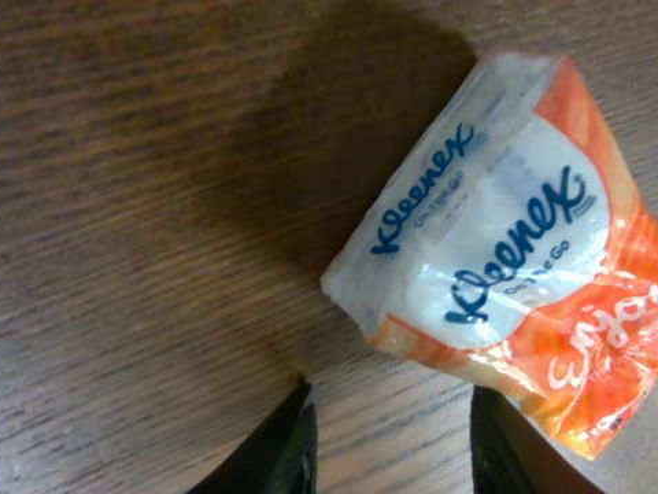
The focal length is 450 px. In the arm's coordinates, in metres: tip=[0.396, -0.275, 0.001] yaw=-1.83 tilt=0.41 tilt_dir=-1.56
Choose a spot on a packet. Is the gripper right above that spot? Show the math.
Packet: at (510, 276)
Where the gripper would land: (378, 381)
Gap right in the picture ≈ 0.012 m
Gap up in the picture ≈ 0.036 m
Picture right, in the arm's axes = (cos(yaw), sin(yaw)) = (cos(-1.83), sin(-1.83)) = (-0.256, -0.967)
Picture up, in the arm's axes = (-sin(yaw), cos(yaw)) = (0.967, -0.256)
Move = gap right × picture right + gap up × picture up = 0.012 × (-0.256, -0.967) + 0.036 × (0.967, -0.256) = (0.032, -0.021) m
Target = tip + move = (0.396, -0.275) + (0.032, -0.021) = (0.428, -0.296) m
Length of the move = √(0.032² + (-0.021)²) = 0.038 m
Lined up (within 0.02 m)? 0.038 ≥ 0.02, so no
